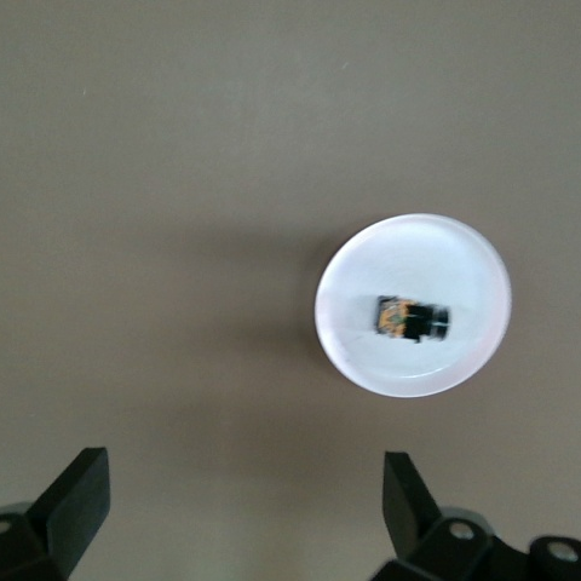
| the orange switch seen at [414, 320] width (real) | 3.7 centimeters |
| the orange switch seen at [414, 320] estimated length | 6.6 centimeters |
